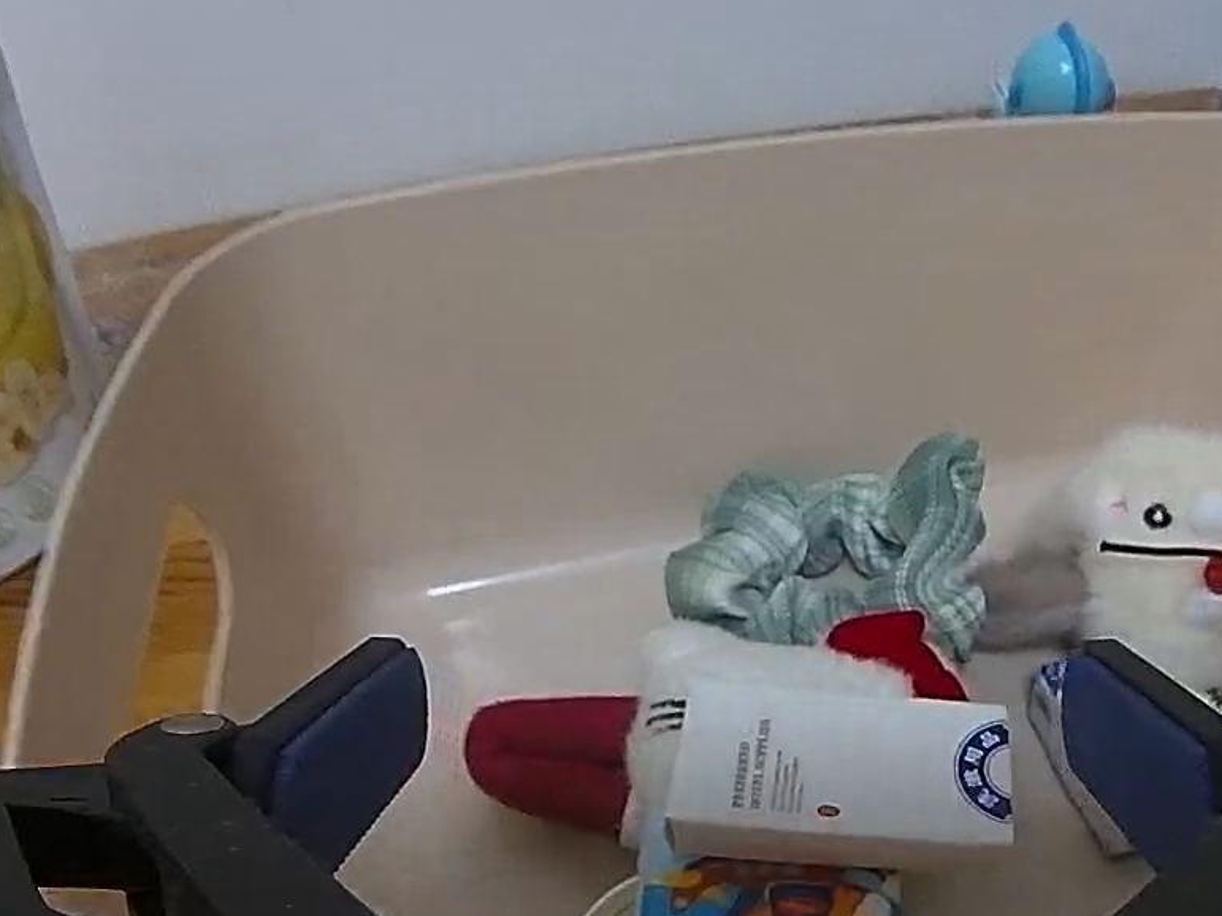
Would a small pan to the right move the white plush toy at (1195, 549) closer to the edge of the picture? No.
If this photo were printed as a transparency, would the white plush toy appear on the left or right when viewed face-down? Left.
